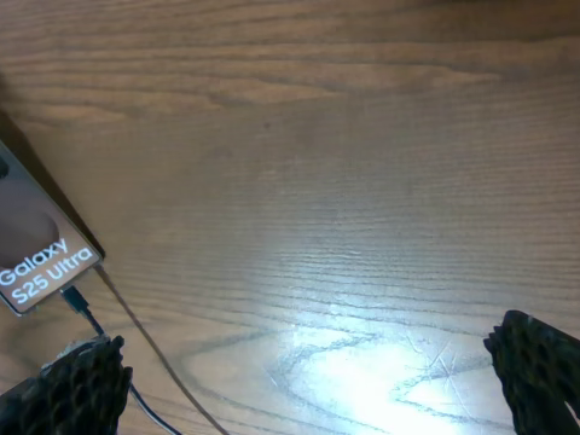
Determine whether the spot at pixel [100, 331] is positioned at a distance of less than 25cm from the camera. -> no
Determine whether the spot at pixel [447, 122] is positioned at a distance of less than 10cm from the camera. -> no
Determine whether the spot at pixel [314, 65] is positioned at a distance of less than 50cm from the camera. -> yes
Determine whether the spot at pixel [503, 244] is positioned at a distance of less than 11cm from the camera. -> no
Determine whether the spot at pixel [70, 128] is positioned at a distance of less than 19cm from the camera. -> no
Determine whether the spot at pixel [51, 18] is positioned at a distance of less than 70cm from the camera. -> yes
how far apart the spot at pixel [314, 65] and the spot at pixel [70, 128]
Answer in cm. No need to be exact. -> Close to 23cm.
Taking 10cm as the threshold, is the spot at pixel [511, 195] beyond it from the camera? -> yes
